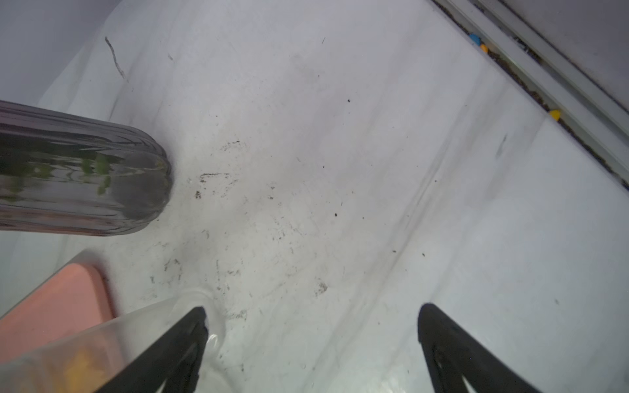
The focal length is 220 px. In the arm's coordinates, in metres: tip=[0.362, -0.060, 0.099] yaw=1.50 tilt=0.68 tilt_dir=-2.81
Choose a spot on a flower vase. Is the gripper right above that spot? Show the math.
Flower vase: at (84, 169)
Spot straight below the gripper: (344, 276)
Error right in the picture ≈ -0.181 m
Error up in the picture ≈ 0.074 m
Picture right, in the arm's axes = (cos(yaw), sin(yaw)) = (cos(1.50), sin(1.50)) = (0.071, 0.997)
Picture up, in the arm's axes = (-sin(yaw), cos(yaw)) = (-0.997, 0.071)
Move = error right * picture right + error up * picture up = -0.181 * (0.071, 0.997) + 0.074 * (-0.997, 0.071) = (-0.087, -0.175) m
New position = tip + move = (0.362, -0.060) + (-0.087, -0.175) = (0.275, -0.235) m
Length of the move = sqrt((-0.087)^2 + (-0.175)^2) = 0.195 m
Lined up (within 0.02 m)? 0.195 >= 0.02, so no
